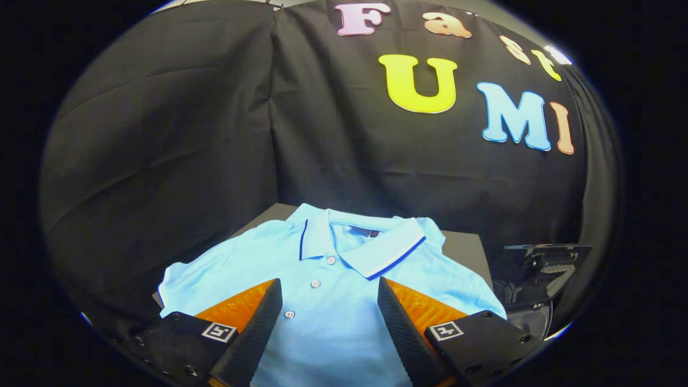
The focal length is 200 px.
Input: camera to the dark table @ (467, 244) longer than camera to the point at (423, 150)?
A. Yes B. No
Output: B.
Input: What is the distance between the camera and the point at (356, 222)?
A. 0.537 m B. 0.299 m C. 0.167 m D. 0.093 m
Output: B.
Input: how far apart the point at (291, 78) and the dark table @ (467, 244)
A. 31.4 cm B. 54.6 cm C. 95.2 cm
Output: C.
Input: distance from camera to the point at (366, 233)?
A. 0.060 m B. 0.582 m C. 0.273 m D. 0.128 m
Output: C.
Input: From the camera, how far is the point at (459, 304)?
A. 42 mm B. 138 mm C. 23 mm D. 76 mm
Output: B.
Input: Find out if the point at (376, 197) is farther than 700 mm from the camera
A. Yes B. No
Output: A.
